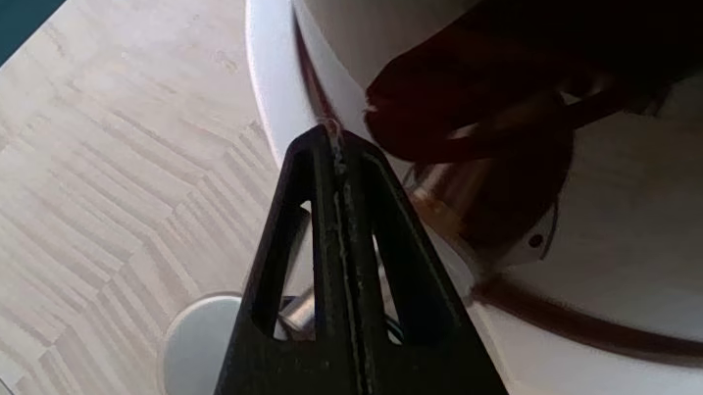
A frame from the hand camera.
<question>Is the gap between the camera and point (x=160, y=131) smaller than 70 centimeters?</question>
<answer>yep</answer>
<question>camera to point (x=165, y=59) longer than camera to point (x=685, y=350)?</question>
<answer>yep</answer>
<question>How far are point (x=685, y=350) and point (x=322, y=158) from each other?</question>
<answer>8.6 centimeters</answer>
<question>Out of point (x=32, y=351) and point (x=77, y=20), which one is the farther away?</question>
<answer>point (x=77, y=20)</answer>
